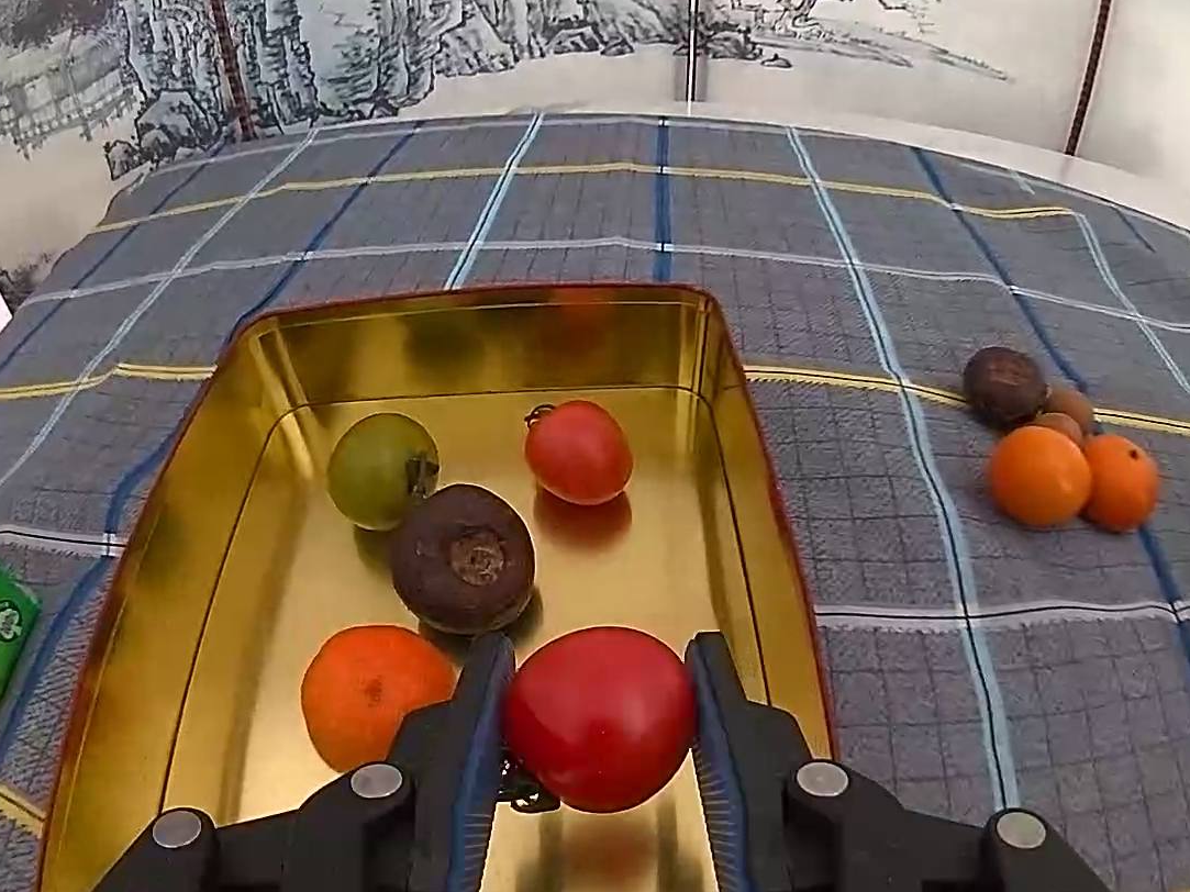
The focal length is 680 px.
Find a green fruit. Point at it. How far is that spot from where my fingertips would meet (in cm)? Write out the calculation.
Where the fingertips would meet: at (600, 656), depth ≈ 13.1 cm
Green fruit: at (382, 469), depth ≈ 19.9 cm
Forward = object depth − fingertip depth = 19.9 − 13.1 = 6.8 cm
Right of the fingertips ≈ -6.6 cm
Down from the fingertips ≈ -3.8 cm
Straight-line distance = √(forward² + right² + down²) = √(6.8² + (-6.6)² + (-3.8)²) = 10.2 cm
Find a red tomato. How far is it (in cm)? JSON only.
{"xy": [602, 706], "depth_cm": 9.5}
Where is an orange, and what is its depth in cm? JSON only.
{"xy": [364, 677], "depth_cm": 14.8}
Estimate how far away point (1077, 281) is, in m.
0.344
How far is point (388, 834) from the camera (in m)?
0.071
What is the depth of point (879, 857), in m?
0.061
